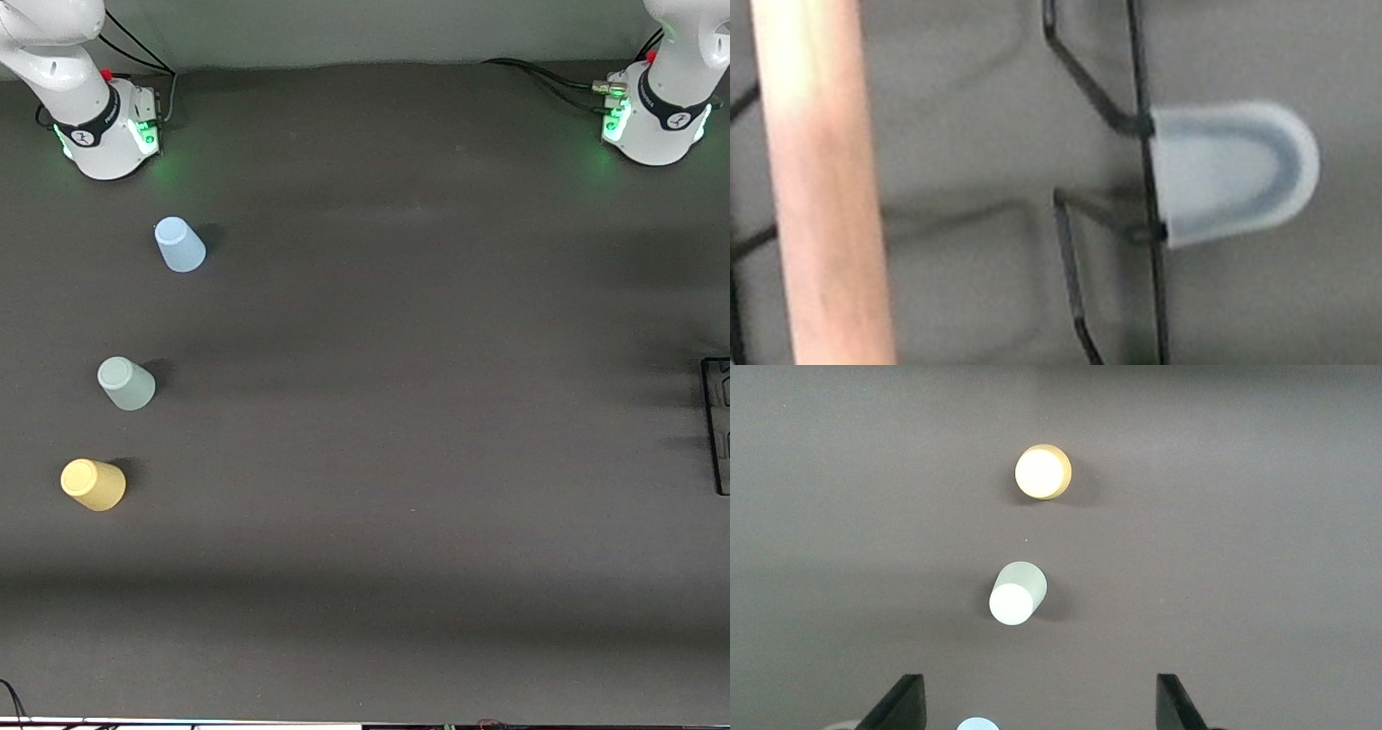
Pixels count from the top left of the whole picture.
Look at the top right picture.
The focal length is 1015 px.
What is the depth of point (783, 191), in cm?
12.9
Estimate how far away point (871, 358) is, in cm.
13.2
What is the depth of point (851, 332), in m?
0.130
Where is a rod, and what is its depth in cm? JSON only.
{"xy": [825, 35], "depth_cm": 12.4}
